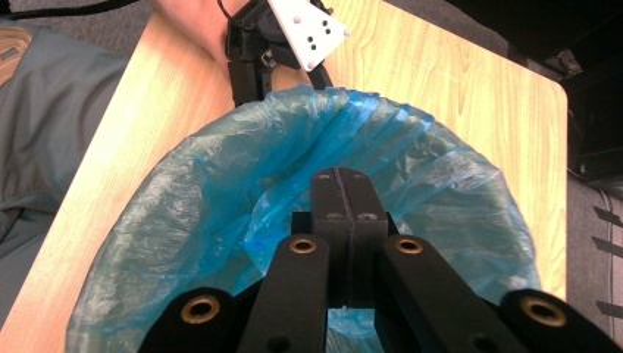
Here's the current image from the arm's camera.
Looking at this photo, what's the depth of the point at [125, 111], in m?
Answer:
The camera is 0.324 meters from the point at [125, 111].
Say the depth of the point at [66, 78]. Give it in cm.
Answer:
Maybe 41.1 centimeters.
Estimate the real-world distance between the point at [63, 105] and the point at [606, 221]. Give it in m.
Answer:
The distance is about 1.919 meters.
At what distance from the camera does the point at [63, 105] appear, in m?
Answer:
It's 0.404 meters away.
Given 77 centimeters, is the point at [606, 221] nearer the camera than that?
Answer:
no
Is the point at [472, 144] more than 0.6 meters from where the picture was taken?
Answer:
no
